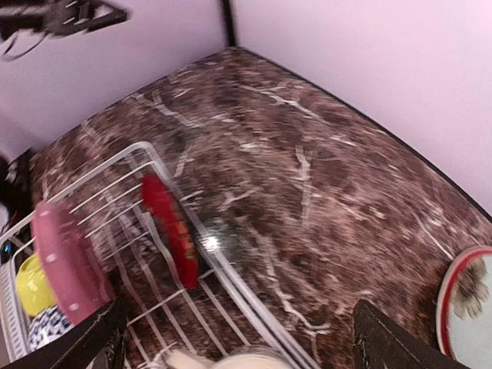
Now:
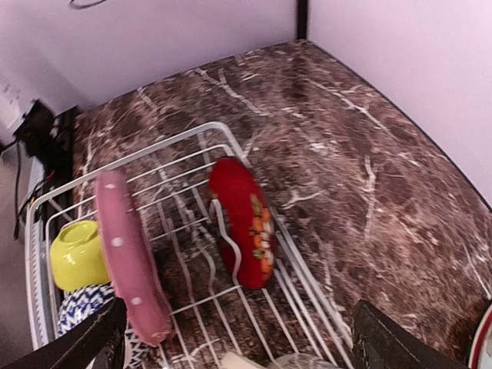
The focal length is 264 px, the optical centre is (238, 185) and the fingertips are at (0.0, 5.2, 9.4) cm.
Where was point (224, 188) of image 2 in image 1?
[152, 201]
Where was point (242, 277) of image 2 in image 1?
[184, 281]
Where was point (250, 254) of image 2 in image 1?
[183, 257]
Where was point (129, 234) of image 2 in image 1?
[62, 251]
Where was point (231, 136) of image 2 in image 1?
[153, 153]
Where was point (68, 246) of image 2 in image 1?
[29, 274]
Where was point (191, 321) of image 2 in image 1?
[148, 329]
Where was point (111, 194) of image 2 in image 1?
[46, 220]
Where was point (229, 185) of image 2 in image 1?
[154, 198]
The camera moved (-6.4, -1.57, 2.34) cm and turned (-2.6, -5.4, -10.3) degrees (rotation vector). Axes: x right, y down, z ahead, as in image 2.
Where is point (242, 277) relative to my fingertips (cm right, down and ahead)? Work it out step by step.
In image 1: (184, 281)
Lens distortion: too large to triangulate
Estimated depth: about 30.1 cm
Right of the camera: about 0.4 cm
Down from the camera: about 11.0 cm
Offset = (right, down, depth) - fingertips = (0.4, 11.0, 30.1) - (0.0, 5.2, 9.4) = (0.4, 5.8, 20.7) cm
If I closed now, would that point be between the fingertips? no
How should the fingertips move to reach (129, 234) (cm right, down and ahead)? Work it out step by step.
In image 1: (62, 251)
Lens distortion: too large to triangulate
Estimated depth: about 19.0 cm
Right of the camera: about -8.5 cm
Down from the camera: about 3.8 cm
Offset = (right, down, depth) - fingertips = (-8.5, 3.8, 19.0) - (0.0, 5.2, 9.4) = (-8.5, -1.4, 9.6) cm
If I closed now, would that point be between the fingertips? no
